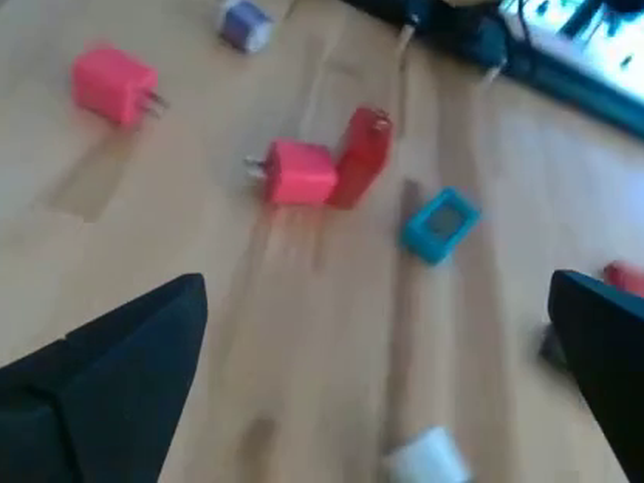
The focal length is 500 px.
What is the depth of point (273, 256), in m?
0.31
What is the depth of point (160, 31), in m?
0.39
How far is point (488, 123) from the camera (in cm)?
50.1
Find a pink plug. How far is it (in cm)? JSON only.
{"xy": [116, 81], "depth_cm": 29.7}
